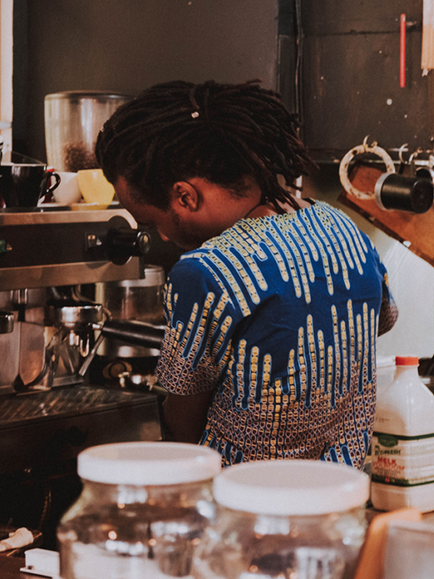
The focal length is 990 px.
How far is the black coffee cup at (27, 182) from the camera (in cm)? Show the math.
Edges: (1, 183), (60, 183)
Physical size ≈ 12.4 cm
Size in the image = 60 − 1 = 59 px
Distance from the camera = focal length × physical size ÷ size in the image = 990 × 12.4 ÷ 59 = 208.1 cm
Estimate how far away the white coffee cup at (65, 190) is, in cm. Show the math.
Edges: (67, 171), (67, 204)
Physical size ≈ 7.7 cm
Size in the image = 204 − 171 = 33 px
Distance from the camera = focal length × physical size ÷ size in the image = 990 × 7.7 ÷ 33 = 231.0 cm
